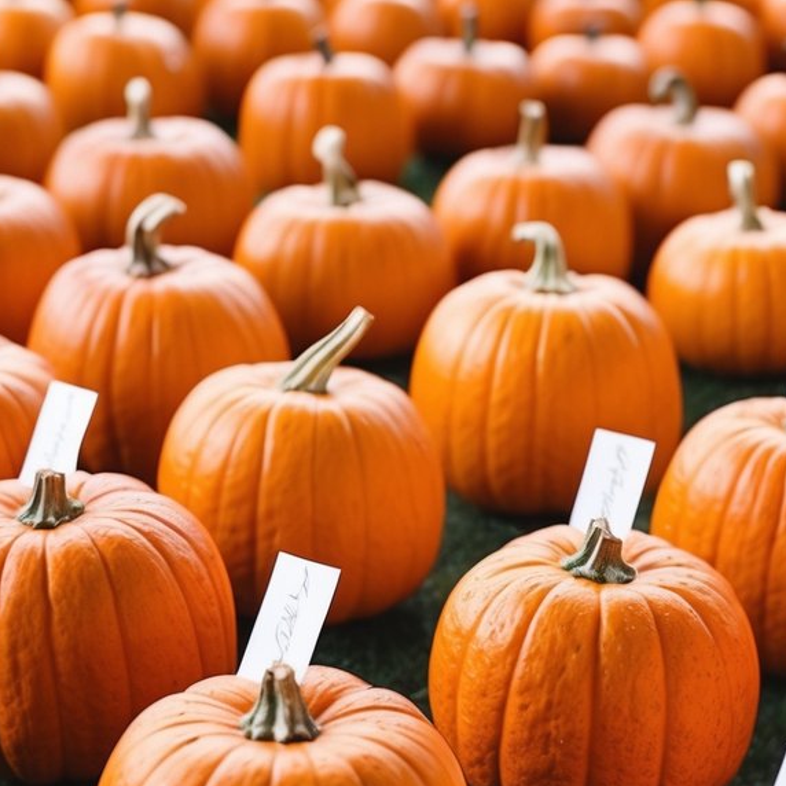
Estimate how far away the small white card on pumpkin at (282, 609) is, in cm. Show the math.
Edge pixels: (300, 557), (258, 682)
Real size ≈ 14.6 cm
Size in the image = √((300 - 258)² + (682 - 557)²) = 132 px
Focal length ≈ 1680 px
Depth = focal length × real size / size in the image = 1680 × 14.6 / 132 = 185.8 cm
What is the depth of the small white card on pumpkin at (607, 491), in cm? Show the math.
Edge pixels: (612, 431), (584, 531)
Real size ≈ 13.7 cm
Size in the image = √((612 - 584)² + (531 - 431)²) = 104 px
Depth = focal length × real size / size in the image = 1680 × 13.7 / 104 = 221.3 cm
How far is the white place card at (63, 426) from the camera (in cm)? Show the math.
Edge pixels: (62, 382), (30, 484)
Real size ≈ 14.7 cm
Size in the image = √((62 - 30)² + (484 - 382)²) = 107 px
Depth = focal length × real size / size in the image = 1680 × 14.7 / 107 = 230.8 cm
